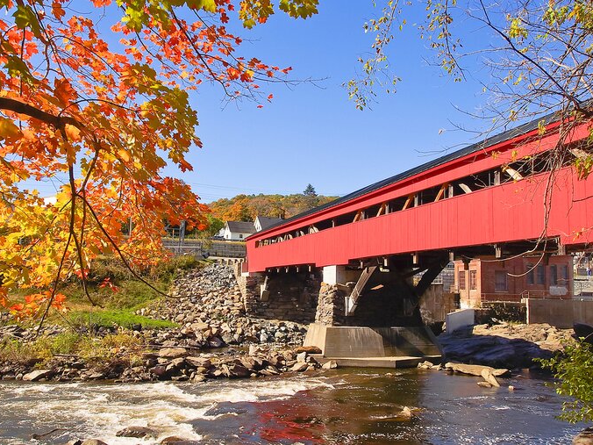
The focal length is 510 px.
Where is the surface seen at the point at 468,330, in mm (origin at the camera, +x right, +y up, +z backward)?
(7123, -4460, -20997)

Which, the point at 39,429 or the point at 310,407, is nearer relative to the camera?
the point at 39,429

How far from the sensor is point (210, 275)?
29085 millimetres

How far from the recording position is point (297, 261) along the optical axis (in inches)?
744

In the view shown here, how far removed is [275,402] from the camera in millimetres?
9327

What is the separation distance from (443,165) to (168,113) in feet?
30.9

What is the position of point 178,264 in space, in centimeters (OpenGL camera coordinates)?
(-692, -247, -2978)

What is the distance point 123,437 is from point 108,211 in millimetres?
3714

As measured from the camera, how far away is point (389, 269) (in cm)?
1525

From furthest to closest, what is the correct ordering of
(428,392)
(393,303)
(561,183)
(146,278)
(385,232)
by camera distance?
1. (146,278)
2. (393,303)
3. (385,232)
4. (428,392)
5. (561,183)

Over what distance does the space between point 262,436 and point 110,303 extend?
62.4 ft

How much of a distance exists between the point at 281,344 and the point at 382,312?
4.23 m

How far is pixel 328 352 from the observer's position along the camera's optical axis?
14.5m

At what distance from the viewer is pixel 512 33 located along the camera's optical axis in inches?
139

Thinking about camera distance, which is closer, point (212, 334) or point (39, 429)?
point (39, 429)

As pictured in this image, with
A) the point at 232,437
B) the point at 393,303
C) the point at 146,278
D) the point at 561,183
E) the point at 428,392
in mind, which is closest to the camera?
the point at 232,437

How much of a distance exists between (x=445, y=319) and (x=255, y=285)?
9.34 meters

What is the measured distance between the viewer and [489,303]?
24.8 m

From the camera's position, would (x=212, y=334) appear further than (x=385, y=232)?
Yes

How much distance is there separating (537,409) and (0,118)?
9.53 meters

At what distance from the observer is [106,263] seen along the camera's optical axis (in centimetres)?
2662

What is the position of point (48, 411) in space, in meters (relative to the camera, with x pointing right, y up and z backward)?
(-4.08, -3.11, -8.35)

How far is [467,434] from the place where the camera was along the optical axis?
7.41 meters
